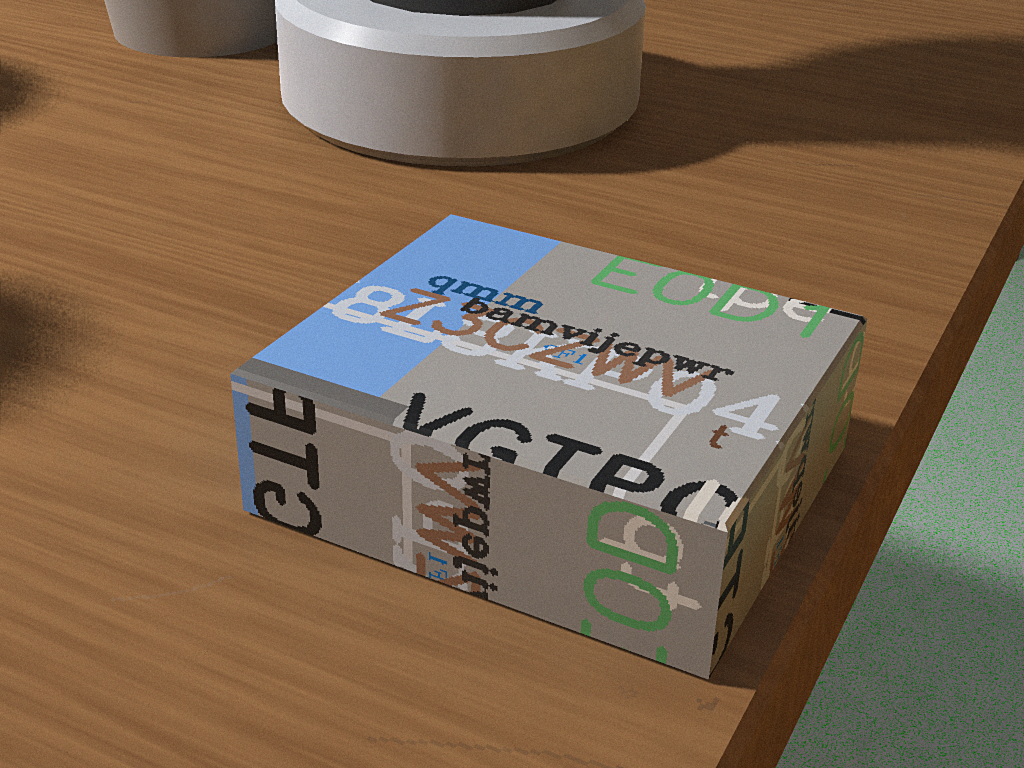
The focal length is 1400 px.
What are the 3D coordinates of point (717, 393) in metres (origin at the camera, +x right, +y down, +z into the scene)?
(0.032, 0.002, 0.222)

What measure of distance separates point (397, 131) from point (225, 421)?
12.7 cm

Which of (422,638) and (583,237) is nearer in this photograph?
(422,638)

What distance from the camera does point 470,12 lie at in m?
0.368

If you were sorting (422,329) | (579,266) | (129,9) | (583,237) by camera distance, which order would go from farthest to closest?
1. (129,9)
2. (583,237)
3. (579,266)
4. (422,329)

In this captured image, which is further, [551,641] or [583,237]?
[583,237]

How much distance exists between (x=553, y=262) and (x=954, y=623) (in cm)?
98.9

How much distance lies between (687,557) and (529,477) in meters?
0.026

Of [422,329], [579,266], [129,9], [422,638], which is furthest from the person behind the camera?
[129,9]

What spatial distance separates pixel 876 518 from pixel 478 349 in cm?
8.7

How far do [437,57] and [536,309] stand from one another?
0.428 ft

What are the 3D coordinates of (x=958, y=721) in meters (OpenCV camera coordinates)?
(0.337, 0.255, 1.060)

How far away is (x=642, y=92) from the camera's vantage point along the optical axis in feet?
1.391

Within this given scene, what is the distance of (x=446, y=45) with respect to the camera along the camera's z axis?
35.3 centimetres

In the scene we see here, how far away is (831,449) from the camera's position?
0.813ft

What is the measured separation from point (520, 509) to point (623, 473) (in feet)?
0.056

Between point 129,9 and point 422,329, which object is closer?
point 422,329

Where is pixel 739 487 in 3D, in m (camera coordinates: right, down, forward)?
(0.032, 0.015, 0.200)

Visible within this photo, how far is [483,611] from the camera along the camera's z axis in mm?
219

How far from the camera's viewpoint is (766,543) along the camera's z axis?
218mm

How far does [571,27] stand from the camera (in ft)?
1.189

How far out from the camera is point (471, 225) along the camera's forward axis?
0.273 m

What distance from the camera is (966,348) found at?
33.4cm
